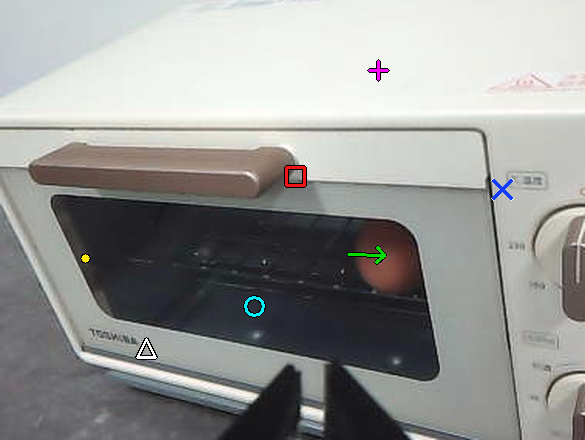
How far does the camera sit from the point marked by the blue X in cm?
24.1
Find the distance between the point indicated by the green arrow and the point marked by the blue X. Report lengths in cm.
9.1
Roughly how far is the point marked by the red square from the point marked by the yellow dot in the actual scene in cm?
18.7
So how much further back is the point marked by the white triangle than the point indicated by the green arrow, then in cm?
10.5
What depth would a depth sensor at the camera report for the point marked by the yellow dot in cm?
41.9
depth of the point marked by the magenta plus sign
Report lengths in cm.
29.1
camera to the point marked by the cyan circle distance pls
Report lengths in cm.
48.2
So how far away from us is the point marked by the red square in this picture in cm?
28.7
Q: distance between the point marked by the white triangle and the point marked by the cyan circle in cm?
8.5
